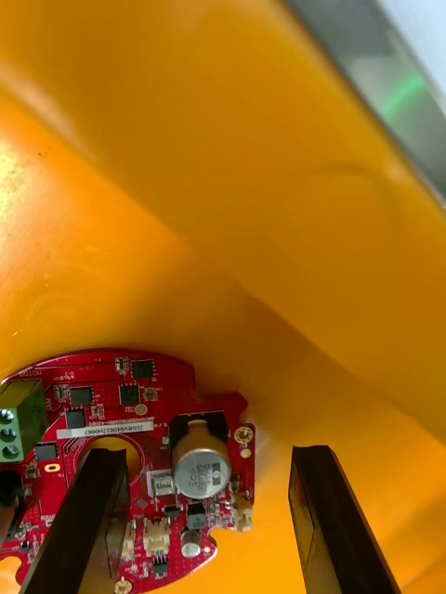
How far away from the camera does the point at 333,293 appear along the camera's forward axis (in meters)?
0.109

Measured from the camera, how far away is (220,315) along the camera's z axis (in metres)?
0.106

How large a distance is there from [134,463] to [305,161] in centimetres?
10.2

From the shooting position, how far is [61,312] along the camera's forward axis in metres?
0.099

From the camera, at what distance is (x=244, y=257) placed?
10.0cm

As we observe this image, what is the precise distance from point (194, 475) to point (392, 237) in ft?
0.285

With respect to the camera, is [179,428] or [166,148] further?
[179,428]

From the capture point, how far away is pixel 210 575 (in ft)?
0.504

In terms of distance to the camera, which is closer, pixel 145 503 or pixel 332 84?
pixel 332 84

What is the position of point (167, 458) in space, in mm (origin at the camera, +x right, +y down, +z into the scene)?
(-15, 54, 114)

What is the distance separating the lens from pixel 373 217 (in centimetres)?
10.1

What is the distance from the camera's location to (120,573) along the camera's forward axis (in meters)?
0.122

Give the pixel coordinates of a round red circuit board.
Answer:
[130, 463]

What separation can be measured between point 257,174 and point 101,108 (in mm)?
40

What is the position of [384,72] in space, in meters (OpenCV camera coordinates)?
(0.041, -0.052, 0.087)

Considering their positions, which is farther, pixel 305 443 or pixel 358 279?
pixel 305 443

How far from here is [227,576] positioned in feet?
0.510

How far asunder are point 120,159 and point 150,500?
10.4 centimetres
